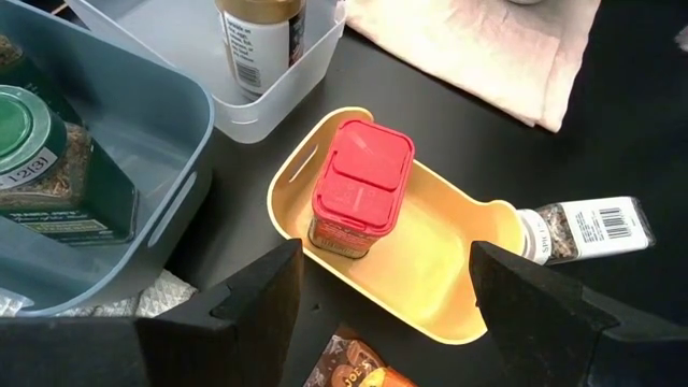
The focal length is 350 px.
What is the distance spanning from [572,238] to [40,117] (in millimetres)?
318

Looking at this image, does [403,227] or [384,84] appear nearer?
[403,227]

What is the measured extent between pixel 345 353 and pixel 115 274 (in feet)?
0.488

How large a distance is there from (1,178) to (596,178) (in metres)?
0.417

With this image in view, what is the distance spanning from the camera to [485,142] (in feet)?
1.043

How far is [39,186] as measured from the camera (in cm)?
15.7

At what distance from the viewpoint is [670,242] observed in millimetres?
313

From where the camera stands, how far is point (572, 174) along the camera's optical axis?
321mm

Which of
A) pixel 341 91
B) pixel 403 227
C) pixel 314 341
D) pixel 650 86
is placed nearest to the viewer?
pixel 314 341

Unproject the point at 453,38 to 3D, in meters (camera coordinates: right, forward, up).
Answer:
(0.107, 0.349, 0.160)

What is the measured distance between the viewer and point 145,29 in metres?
0.299

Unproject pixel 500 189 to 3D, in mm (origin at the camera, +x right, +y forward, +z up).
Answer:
(134, 304, 7)

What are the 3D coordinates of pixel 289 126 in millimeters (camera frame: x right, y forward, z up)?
(-48, 292, 60)

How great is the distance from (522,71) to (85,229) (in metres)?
0.389

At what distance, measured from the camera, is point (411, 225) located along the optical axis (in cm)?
27.5

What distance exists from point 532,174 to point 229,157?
0.264 m

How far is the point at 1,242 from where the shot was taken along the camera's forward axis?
0.222 meters

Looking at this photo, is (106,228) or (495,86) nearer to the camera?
(106,228)

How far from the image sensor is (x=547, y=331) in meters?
0.070

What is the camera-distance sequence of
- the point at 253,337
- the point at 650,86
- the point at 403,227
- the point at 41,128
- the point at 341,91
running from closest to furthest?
the point at 253,337
the point at 41,128
the point at 403,227
the point at 341,91
the point at 650,86

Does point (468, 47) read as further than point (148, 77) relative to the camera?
Yes

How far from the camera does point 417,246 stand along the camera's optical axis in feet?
0.886

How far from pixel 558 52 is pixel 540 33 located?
28mm
